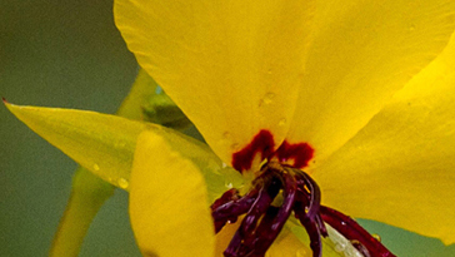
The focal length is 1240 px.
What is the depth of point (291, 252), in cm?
7.1
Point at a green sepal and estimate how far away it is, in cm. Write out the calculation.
Location: (116, 144)
Edge pixels: (9, 109), (241, 179)
Apparent span = sqrt((241 - 9)^2 + (179 - 109)^2) = 242 px
Real span ≈ 1.3 cm
Distance = focal length * real span / apparent span = 1240 * 1.3 / 242 = 6.7 cm
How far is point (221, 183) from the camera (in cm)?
7.1
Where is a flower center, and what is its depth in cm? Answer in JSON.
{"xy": [286, 203], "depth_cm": 6.8}
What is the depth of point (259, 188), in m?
0.071
